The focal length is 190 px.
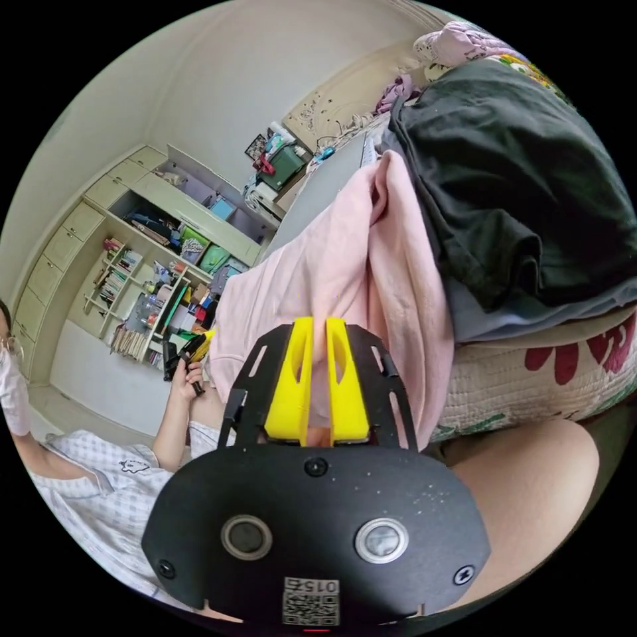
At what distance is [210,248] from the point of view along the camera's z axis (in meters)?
2.38

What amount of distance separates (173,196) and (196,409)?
306.5cm

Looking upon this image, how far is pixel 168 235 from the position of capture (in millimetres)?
1895

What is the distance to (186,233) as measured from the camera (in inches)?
84.38

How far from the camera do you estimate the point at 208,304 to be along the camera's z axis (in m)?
2.33

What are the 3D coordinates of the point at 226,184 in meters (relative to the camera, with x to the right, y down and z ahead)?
(-1.373, -2.094, 2.184)

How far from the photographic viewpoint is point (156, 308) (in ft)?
5.95

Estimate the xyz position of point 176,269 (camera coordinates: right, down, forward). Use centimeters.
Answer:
(-189.4, -71.0, 202.9)

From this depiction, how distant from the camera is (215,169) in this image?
202.5 centimetres

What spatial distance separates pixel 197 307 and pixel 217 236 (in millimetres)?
1105

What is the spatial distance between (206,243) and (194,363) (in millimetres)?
2550

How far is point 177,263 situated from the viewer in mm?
2034

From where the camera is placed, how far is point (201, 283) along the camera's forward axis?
7.551ft

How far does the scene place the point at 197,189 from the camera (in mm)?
2278

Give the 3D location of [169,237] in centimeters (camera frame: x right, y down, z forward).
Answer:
(-200.4, -114.9, 190.6)
